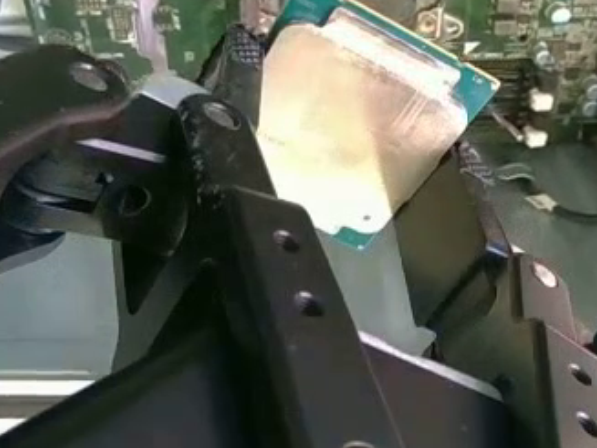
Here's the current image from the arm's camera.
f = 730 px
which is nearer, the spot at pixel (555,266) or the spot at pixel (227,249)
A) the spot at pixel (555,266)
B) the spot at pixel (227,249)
B
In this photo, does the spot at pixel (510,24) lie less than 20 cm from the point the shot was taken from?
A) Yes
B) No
B
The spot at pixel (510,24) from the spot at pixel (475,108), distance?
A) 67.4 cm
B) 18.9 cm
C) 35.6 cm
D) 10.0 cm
B
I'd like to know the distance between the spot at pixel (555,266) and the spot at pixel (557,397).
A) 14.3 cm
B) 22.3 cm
B
